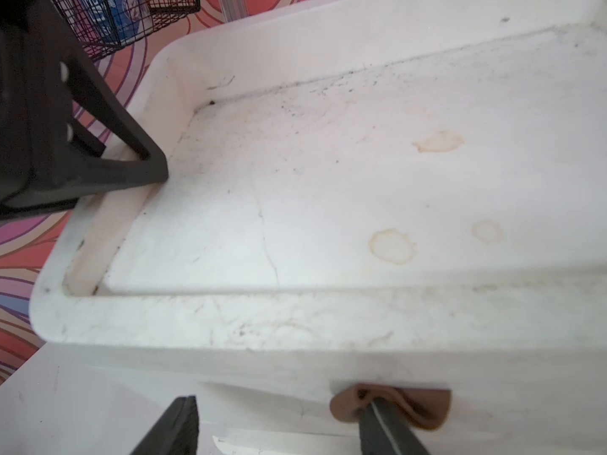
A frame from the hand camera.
Operator: Is the brown loop handle @ column 418, row 409 left or right of the gripper, and by how much (metres)?
Robot: right 0.040 metres
